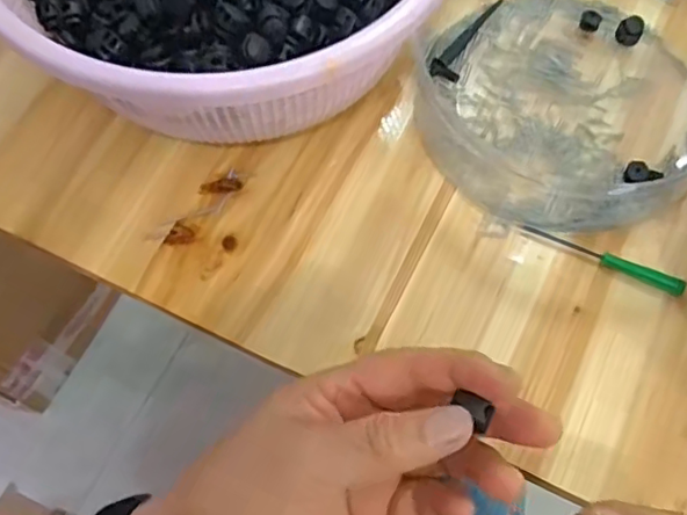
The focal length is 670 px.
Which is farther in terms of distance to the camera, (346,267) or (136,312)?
(136,312)

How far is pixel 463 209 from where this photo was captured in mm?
412

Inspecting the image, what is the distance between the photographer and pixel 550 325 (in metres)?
0.375

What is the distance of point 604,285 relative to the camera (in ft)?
1.261

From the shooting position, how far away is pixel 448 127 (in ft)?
1.428

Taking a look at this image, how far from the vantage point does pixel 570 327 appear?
37.4 centimetres

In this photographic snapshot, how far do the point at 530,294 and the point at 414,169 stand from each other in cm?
10.8

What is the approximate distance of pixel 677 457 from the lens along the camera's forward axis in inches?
13.48

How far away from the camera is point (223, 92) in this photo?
33.6 centimetres

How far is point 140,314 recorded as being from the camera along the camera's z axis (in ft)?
3.898

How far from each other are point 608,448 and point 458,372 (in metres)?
0.155

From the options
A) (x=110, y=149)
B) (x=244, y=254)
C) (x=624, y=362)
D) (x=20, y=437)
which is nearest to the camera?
(x=624, y=362)

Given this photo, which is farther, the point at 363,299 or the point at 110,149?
the point at 110,149

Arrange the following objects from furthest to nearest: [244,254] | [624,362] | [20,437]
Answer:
1. [20,437]
2. [244,254]
3. [624,362]

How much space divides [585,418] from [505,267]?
0.319 feet

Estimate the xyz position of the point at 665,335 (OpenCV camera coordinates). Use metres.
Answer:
(0.185, 0.045, 0.370)

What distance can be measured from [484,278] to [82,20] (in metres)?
0.279

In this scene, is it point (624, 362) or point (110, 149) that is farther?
point (110, 149)

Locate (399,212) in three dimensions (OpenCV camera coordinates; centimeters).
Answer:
(3.6, -2.6, 41.4)

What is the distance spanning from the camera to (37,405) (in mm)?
1160

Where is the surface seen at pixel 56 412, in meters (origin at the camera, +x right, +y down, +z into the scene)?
(-0.486, 0.267, 1.166)

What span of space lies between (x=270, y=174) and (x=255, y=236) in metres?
0.043

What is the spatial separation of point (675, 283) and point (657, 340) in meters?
0.035
